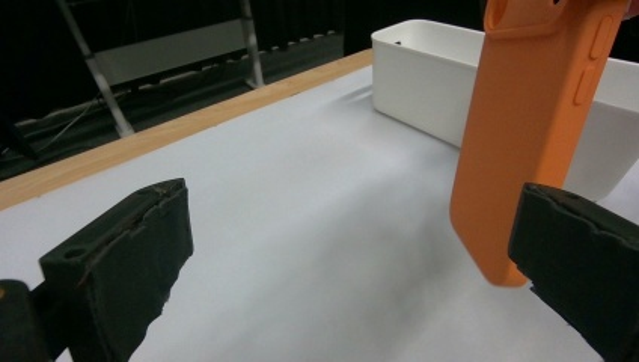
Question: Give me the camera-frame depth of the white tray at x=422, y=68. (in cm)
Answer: 34.2cm

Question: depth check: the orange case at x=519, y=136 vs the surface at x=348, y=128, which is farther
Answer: the surface at x=348, y=128

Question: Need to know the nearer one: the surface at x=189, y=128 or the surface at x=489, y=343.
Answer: the surface at x=489, y=343

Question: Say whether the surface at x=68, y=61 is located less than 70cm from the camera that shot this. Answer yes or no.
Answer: no

